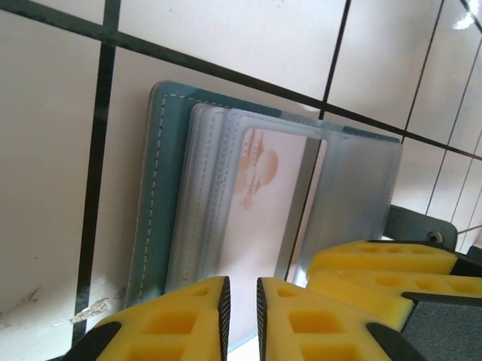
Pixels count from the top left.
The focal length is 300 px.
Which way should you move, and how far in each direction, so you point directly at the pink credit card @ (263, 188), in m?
right by 0.007 m, then up by 0.024 m

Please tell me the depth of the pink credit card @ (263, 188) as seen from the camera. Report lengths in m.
approximately 0.105 m

